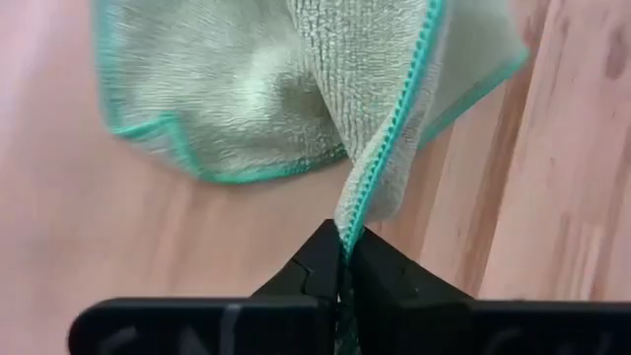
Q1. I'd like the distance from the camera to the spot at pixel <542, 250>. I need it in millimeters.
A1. Its depth is about 189 mm.

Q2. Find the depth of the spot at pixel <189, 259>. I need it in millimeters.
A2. 126 mm, roughly.

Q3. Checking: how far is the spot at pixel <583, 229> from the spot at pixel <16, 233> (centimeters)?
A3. Just about 28.6 cm.

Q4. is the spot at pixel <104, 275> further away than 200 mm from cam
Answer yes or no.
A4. No

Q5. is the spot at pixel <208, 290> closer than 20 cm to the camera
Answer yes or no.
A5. Yes

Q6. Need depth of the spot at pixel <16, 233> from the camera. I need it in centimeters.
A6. I'd estimate 10.7 cm.

